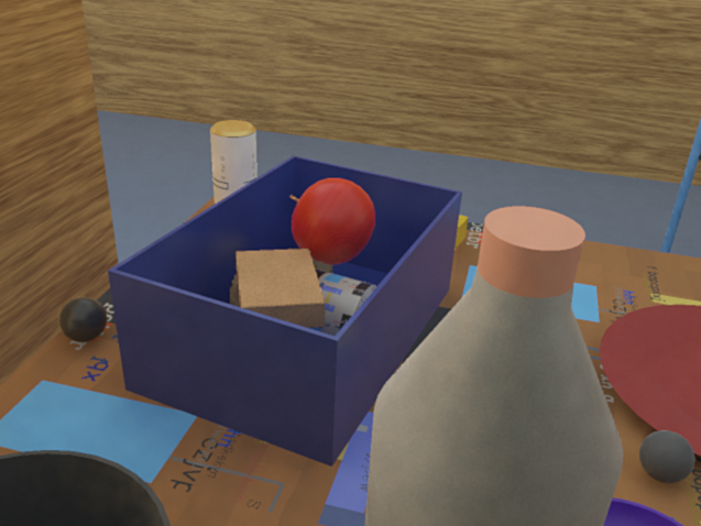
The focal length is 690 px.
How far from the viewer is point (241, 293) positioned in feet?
1.84

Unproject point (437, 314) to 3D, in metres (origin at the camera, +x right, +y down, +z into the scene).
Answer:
(0.093, 0.054, 0.733)

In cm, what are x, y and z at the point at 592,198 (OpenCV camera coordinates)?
(91.0, -24.2, 258.1)

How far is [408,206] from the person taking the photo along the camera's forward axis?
74.8 centimetres

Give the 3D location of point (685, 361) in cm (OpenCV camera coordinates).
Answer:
(32.9, 9.7, 67.0)

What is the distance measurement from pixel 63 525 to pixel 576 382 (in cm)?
36.0

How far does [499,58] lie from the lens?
2.70 meters

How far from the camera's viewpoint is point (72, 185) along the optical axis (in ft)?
3.26

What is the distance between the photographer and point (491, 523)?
0.21m

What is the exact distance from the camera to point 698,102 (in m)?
2.60

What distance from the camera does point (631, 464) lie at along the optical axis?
551mm

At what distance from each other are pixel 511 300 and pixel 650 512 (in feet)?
1.17

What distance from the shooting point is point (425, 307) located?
692 millimetres

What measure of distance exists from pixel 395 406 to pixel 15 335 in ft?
2.73

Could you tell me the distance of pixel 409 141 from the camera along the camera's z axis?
2.94 metres

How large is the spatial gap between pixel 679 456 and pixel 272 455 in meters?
0.31
